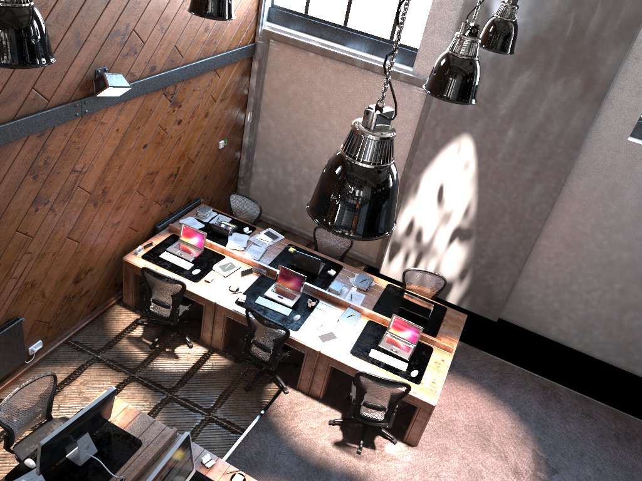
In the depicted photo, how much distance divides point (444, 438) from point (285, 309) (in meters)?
2.38

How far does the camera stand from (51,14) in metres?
4.72

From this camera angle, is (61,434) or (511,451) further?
(511,451)

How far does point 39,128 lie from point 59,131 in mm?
295

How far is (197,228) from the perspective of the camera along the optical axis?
25.3 ft

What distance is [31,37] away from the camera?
3.28m

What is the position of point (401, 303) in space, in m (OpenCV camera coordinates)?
(1.02, 0.79, 7.01)

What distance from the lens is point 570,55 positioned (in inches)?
248

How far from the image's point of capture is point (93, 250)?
6.48 metres

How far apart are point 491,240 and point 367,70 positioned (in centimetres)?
293

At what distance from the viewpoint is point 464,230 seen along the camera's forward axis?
7813 mm

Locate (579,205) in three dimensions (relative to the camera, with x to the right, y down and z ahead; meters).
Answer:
(3.41, -0.47, 7.34)

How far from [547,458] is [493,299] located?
7.69 feet

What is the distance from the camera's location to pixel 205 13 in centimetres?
506

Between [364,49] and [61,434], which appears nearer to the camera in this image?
[61,434]

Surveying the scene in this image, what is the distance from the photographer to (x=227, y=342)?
22.8 ft

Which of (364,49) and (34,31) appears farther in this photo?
(364,49)

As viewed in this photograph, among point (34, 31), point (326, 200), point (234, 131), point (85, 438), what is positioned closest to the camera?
point (326, 200)

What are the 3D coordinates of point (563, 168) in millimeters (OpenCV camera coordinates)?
(3010, -897, 6888)

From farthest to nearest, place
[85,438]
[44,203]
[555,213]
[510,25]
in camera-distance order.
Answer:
[555,213] → [510,25] → [44,203] → [85,438]

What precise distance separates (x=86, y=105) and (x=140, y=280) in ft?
9.46

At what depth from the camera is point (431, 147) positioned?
7468 mm

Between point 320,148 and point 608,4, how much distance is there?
418cm
